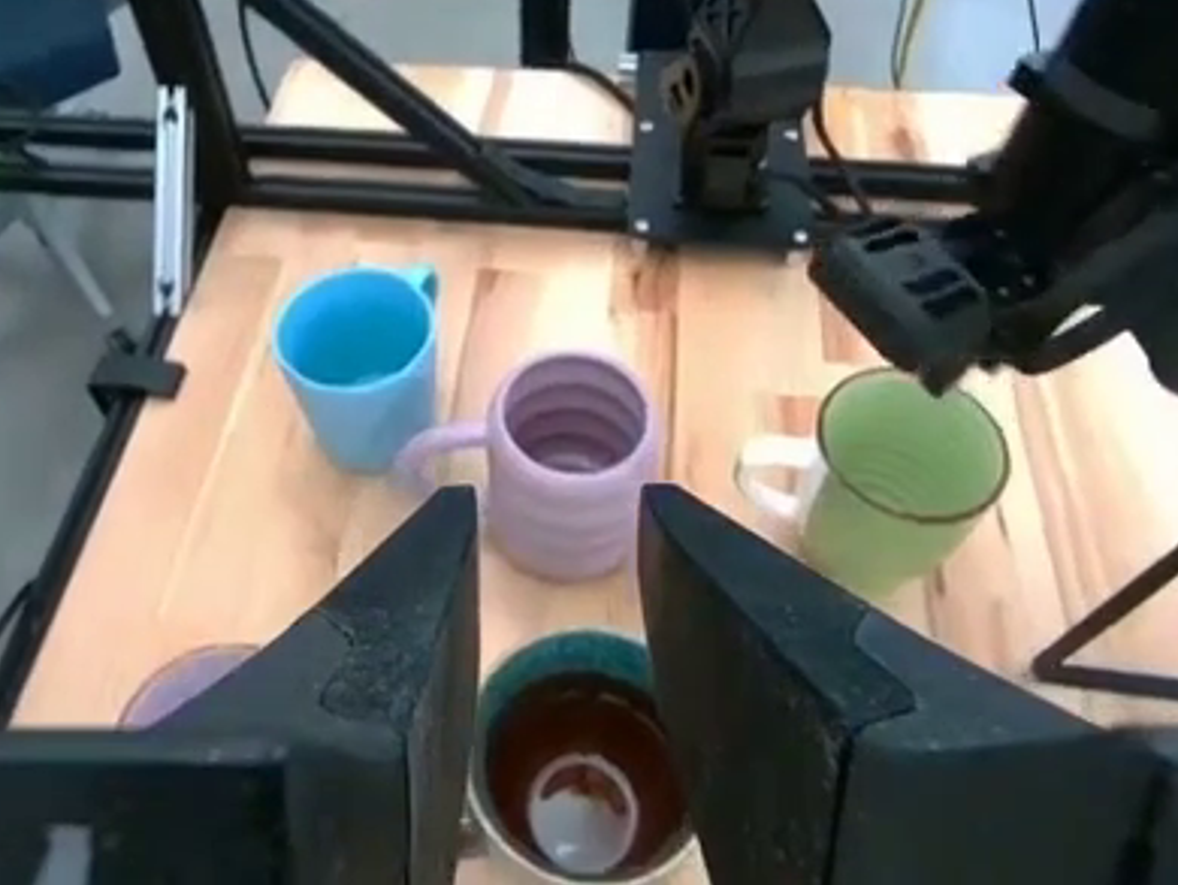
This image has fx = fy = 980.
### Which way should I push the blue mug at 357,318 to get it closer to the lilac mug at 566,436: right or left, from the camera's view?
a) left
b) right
b)

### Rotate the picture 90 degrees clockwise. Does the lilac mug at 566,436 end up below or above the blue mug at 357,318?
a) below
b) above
a)

